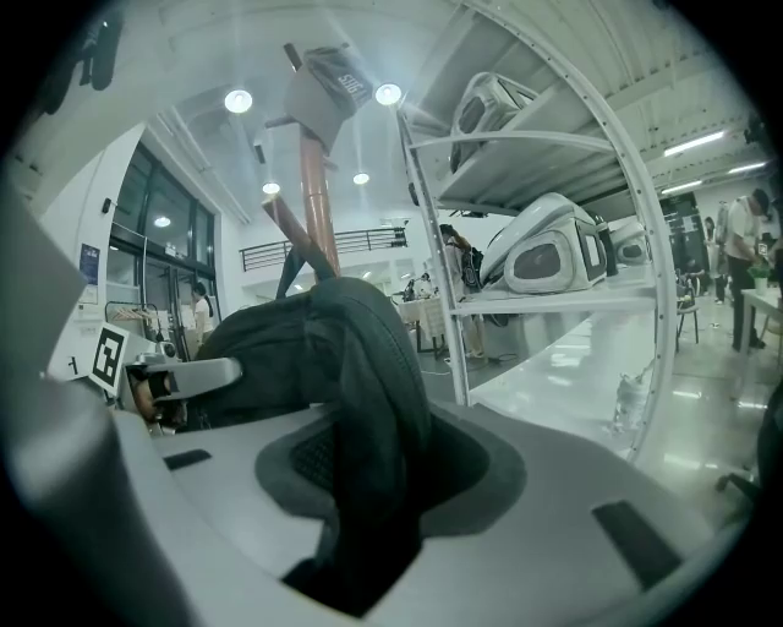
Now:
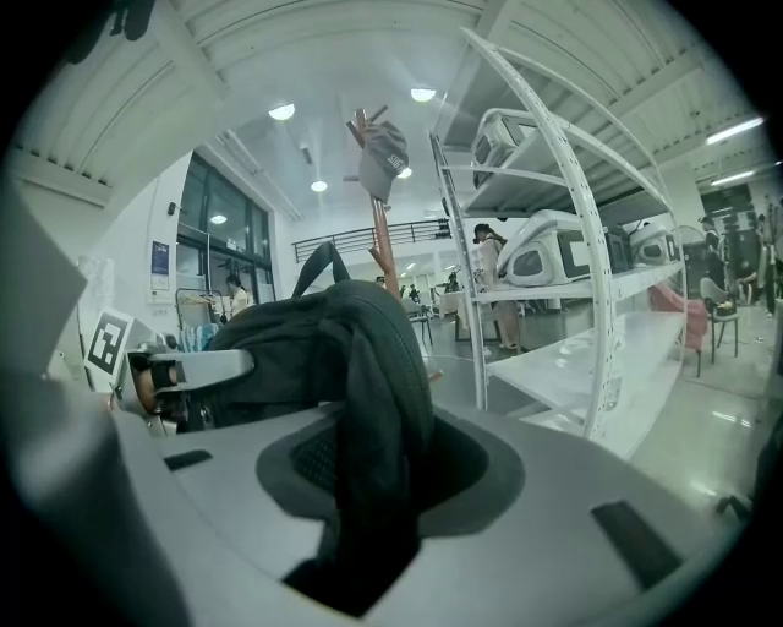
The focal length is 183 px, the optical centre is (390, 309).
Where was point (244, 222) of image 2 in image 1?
[187, 225]
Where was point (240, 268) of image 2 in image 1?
[180, 278]
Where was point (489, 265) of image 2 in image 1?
[453, 271]
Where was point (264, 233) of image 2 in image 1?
[209, 238]
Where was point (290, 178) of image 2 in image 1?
[241, 178]
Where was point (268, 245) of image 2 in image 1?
[213, 252]
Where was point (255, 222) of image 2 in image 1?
[199, 225]
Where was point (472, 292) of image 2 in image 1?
[451, 301]
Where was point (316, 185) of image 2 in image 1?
[268, 187]
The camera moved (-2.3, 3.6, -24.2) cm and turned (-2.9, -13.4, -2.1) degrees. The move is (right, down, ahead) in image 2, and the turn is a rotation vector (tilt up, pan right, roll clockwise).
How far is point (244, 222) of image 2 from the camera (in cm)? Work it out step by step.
Match in image 1: (187, 225)
Lens distortion: too large to triangulate
Estimated depth ≈ 389.6 cm
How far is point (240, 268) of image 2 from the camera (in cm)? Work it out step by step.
Match in image 1: (180, 278)
Lens distortion: too large to triangulate
Estimated depth ≈ 373.6 cm
